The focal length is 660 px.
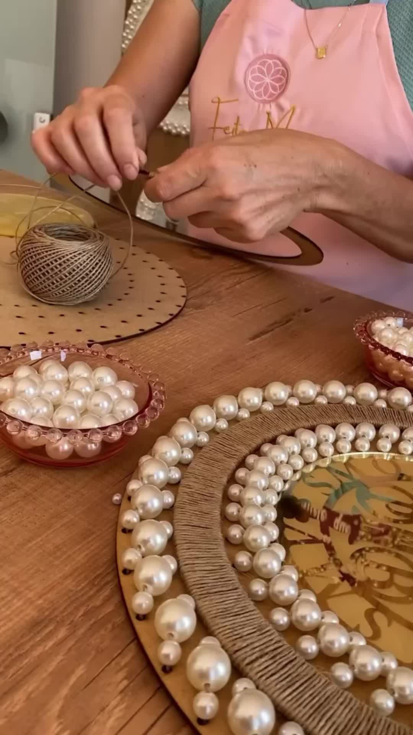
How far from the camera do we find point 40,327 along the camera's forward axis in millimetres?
507

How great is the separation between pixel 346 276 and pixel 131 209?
0.61 m

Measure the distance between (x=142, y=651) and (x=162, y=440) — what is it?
126 mm

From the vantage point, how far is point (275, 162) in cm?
52

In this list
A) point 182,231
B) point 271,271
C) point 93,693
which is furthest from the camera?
point 182,231

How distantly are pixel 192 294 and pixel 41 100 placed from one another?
1073mm

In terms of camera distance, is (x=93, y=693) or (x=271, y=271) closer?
(x=93, y=693)

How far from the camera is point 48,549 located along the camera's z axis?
0.31 meters

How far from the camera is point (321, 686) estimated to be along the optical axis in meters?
0.25

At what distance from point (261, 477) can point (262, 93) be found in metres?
0.52

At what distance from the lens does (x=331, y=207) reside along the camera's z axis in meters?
0.60

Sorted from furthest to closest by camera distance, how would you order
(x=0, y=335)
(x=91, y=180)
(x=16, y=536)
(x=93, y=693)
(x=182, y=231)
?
(x=182, y=231) → (x=91, y=180) → (x=0, y=335) → (x=16, y=536) → (x=93, y=693)

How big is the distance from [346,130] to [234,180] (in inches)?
10.2

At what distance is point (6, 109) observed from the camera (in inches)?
58.3

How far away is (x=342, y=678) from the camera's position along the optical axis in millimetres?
256

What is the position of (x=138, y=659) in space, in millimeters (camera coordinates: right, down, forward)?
(-27, 117, 262)

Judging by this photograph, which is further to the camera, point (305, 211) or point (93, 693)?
point (305, 211)

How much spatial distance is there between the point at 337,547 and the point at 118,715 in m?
0.13

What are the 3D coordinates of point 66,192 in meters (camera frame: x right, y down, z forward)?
(-0.18, -0.22, 0.84)

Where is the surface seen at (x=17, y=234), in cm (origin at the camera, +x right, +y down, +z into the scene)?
(-19, -13, 66)

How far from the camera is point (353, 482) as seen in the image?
377mm

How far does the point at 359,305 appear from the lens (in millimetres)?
649

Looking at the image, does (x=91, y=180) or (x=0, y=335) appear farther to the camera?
(x=91, y=180)
